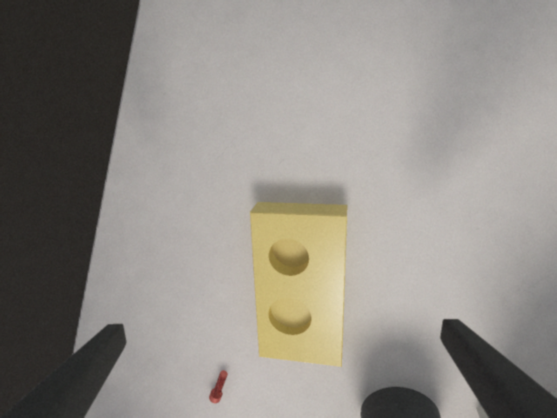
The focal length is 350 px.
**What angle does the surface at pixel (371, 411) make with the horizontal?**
around 90 deg

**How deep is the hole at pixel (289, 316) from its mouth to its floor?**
around 0.6 centimetres

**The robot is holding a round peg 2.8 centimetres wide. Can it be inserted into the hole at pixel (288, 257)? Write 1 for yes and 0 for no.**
0

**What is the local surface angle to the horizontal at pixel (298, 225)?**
around 0 deg

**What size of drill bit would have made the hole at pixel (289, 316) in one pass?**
around 2.2 centimetres

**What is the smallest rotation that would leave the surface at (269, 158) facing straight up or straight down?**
around 0 deg

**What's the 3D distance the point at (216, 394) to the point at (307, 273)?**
around 11.1 centimetres

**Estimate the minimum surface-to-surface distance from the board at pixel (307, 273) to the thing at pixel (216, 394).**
around 3.5 centimetres

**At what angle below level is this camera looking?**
around 67 deg

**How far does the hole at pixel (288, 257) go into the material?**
around 0.9 centimetres

